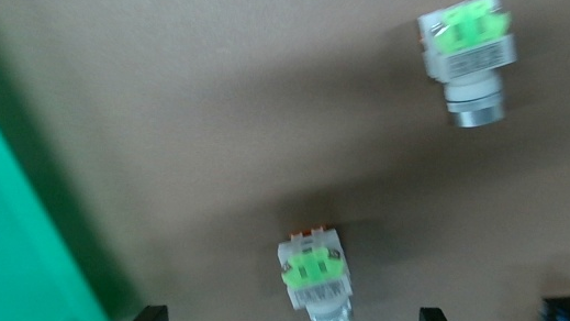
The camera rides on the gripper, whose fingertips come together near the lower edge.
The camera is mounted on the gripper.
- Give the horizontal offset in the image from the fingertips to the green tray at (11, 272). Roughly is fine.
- 18 cm left.
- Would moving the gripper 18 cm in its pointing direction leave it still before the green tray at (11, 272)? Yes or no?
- No.
